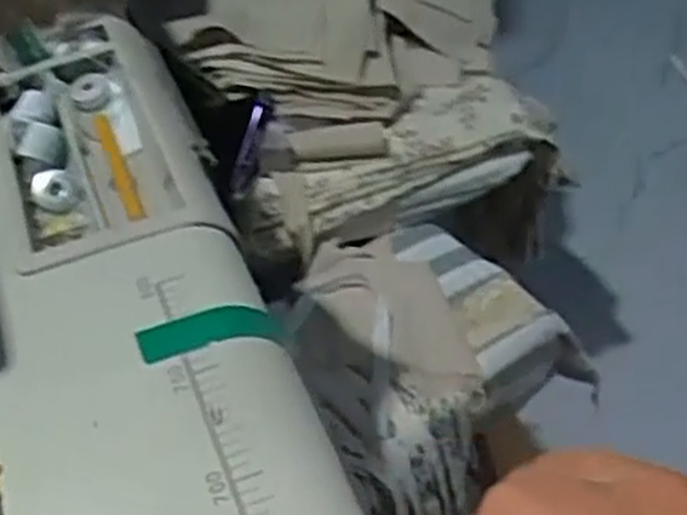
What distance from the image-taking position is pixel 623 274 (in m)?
1.323

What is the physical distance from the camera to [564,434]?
1.217 m

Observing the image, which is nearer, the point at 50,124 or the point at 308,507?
the point at 308,507

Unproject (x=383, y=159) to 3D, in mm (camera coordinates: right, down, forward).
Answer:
(36, -91, 903)

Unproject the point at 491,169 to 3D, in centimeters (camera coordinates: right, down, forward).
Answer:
(13.8, -8.3, 92.4)

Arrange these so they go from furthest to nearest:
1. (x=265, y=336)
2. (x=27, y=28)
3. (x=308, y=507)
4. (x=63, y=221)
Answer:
(x=27, y=28)
(x=63, y=221)
(x=265, y=336)
(x=308, y=507)

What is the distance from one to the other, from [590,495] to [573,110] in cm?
142.2

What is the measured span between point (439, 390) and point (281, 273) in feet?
0.706

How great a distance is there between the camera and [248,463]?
33.2 cm

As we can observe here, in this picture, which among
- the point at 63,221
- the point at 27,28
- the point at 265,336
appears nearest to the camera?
the point at 265,336

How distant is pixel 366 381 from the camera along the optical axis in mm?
730

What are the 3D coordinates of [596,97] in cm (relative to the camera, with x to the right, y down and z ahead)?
(40.4, -25.7, 159.2)

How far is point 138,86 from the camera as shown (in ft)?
1.594

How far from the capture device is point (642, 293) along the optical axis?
1.315 meters

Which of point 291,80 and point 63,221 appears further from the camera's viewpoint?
point 291,80

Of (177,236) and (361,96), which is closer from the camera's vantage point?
(177,236)

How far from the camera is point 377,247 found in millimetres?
833

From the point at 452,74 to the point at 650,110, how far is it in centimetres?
77.4

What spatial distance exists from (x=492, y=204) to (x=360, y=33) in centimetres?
21.8

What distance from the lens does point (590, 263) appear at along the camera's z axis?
4.317 feet

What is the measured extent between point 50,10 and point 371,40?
0.465m

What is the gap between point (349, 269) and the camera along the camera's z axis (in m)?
0.795

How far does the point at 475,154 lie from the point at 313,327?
10.40 inches
